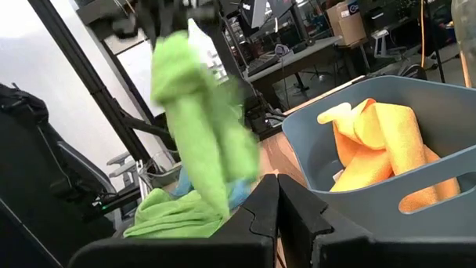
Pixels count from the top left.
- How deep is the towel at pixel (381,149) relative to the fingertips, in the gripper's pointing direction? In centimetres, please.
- 23.3 cm
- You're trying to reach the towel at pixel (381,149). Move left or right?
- Right
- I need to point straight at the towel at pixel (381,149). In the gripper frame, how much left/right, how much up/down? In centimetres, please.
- Right by 16.5 cm / down by 7.8 cm
